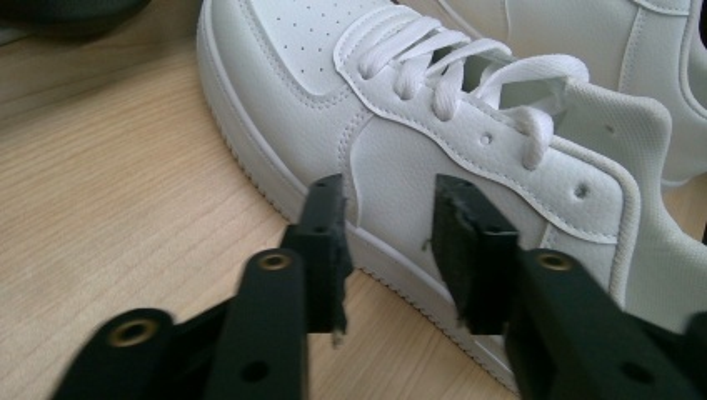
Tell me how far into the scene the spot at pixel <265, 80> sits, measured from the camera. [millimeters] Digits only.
143
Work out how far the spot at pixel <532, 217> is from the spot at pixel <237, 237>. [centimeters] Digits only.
11.7
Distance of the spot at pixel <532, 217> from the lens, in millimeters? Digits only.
102
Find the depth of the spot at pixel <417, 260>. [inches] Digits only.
5.5
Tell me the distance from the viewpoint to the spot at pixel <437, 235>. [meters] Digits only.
0.104
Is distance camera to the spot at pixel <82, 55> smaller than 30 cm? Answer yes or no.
yes
